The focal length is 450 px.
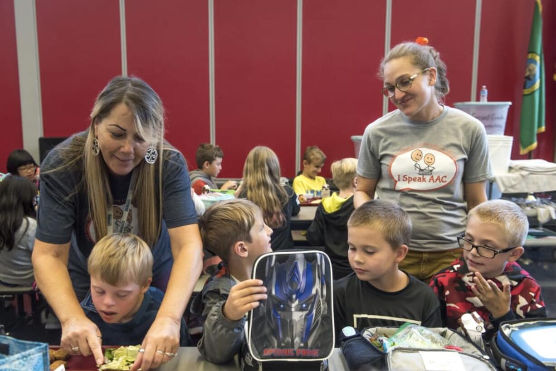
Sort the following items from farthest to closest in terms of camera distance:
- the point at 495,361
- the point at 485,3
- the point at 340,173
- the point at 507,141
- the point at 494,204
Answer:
the point at 485,3, the point at 507,141, the point at 340,173, the point at 494,204, the point at 495,361

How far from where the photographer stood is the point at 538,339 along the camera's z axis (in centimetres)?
112

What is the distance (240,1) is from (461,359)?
5652 millimetres

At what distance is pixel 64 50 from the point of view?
5.98 metres

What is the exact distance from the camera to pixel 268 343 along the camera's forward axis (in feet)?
3.60

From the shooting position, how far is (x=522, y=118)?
5.68 m

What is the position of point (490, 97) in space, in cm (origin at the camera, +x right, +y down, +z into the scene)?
(281, -116, 597)

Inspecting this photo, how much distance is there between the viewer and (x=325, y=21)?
19.3 ft

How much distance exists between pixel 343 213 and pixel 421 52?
5.19 ft

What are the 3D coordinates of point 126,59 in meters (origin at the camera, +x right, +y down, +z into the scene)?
(-2.01, -1.67, 6.01)

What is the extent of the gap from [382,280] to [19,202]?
2.54 meters

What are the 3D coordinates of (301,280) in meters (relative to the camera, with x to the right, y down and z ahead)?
(0.06, 0.24, 1.14)

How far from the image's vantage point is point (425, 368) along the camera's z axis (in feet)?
3.27

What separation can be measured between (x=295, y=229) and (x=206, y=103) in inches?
120

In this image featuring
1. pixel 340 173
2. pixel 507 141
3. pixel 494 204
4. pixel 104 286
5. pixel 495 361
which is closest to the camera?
pixel 495 361

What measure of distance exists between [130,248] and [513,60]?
6.03 m

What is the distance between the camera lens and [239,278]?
1.56 m

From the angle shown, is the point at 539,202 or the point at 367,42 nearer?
the point at 539,202

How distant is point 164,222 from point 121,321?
1.13ft

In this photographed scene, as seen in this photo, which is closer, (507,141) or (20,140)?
(507,141)

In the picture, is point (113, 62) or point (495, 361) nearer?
point (495, 361)

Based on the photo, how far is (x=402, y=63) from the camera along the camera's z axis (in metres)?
1.75

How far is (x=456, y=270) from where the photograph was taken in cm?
162
